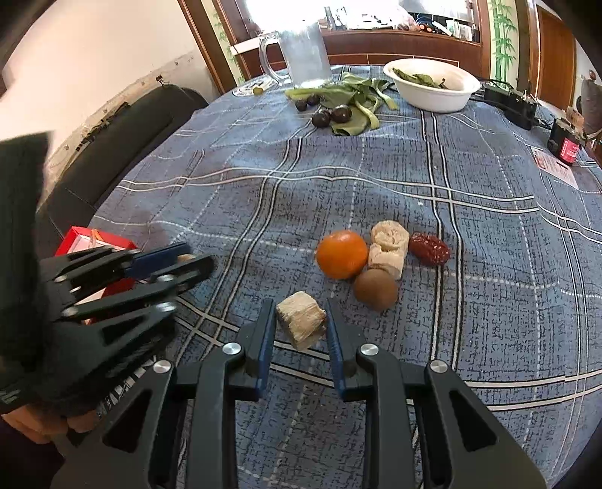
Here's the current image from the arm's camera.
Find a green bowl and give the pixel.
I'd need a view that shows the green bowl, and this one doesn't.
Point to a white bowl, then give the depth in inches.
433,88, 7.7 inches
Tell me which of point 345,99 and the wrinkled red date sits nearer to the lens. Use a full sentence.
Comparing point 345,99 with the wrinkled red date, the nearer to the camera is the wrinkled red date.
